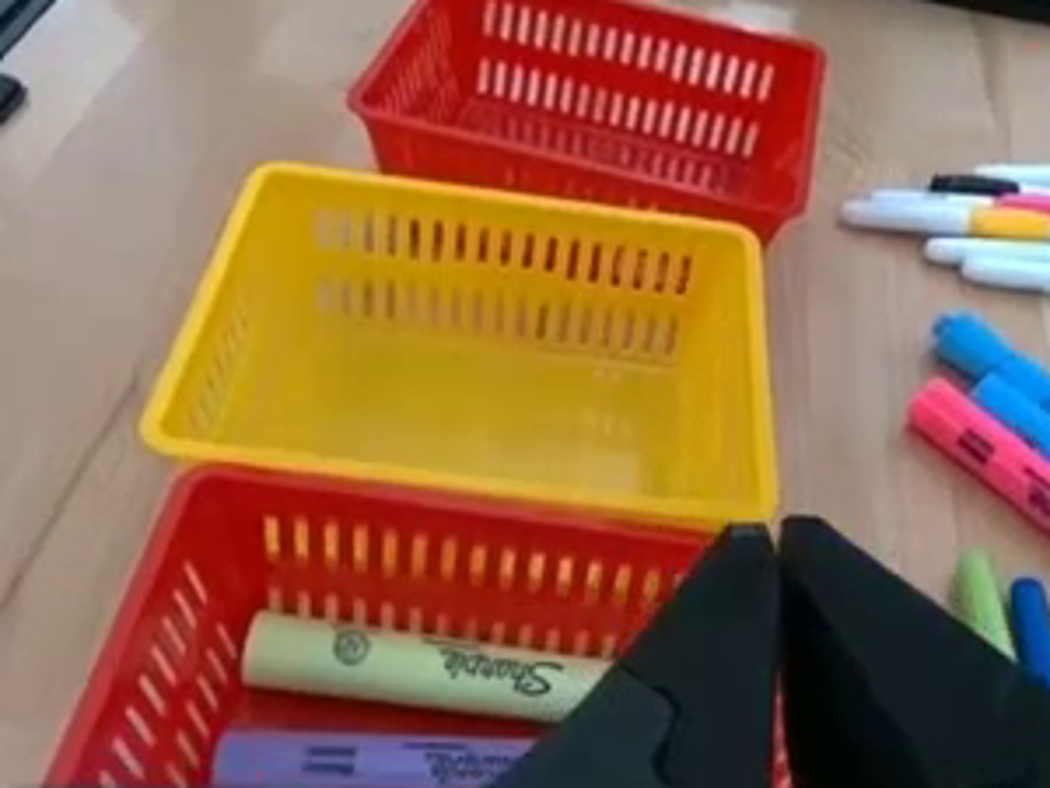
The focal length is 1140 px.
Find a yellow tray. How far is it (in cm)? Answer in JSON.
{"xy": [456, 341], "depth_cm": 37.0}
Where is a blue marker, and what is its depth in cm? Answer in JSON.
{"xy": [971, 344], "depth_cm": 39.4}
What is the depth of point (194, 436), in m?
0.283
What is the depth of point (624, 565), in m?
0.271
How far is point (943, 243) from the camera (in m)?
0.444
